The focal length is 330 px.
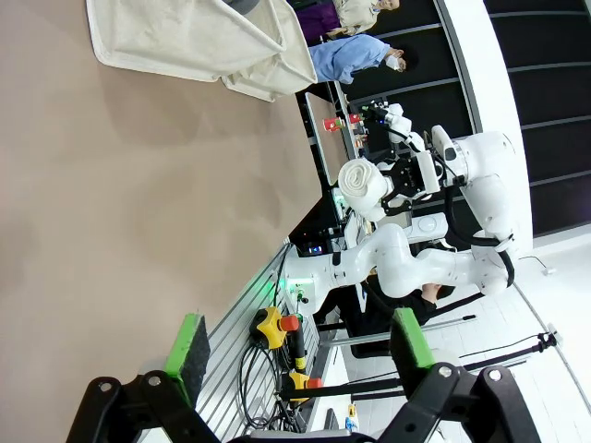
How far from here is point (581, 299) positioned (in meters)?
2.58

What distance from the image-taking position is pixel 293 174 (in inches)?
33.52

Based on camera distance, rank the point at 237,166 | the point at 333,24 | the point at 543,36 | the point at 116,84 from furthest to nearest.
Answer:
the point at 543,36 > the point at 333,24 > the point at 237,166 > the point at 116,84

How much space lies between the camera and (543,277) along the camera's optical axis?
3.24 meters

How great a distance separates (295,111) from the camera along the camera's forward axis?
1039 mm

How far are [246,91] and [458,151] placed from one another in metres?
0.44

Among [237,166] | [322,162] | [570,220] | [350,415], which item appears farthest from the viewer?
[570,220]

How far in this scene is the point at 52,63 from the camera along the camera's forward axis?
0.21 meters

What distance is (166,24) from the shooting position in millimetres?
265

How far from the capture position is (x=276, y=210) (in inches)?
27.15

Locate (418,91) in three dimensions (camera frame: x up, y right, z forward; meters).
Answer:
(1.860, 1.707, 4.143)

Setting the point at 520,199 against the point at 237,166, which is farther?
the point at 520,199

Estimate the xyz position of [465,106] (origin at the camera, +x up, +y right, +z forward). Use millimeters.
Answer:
(1658, 2356, 3998)

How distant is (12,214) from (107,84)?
17.7cm

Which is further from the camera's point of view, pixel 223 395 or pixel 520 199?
pixel 520 199

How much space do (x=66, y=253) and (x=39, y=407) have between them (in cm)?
12.0

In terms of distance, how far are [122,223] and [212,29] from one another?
0.22m

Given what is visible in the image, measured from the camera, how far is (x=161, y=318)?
0.31 metres

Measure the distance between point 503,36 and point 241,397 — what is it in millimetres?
5032

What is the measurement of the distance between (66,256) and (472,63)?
478.1 centimetres

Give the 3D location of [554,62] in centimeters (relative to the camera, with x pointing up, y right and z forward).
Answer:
(232.0, 365.9, 326.5)

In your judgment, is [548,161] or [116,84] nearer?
[116,84]

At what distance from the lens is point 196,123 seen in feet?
1.47
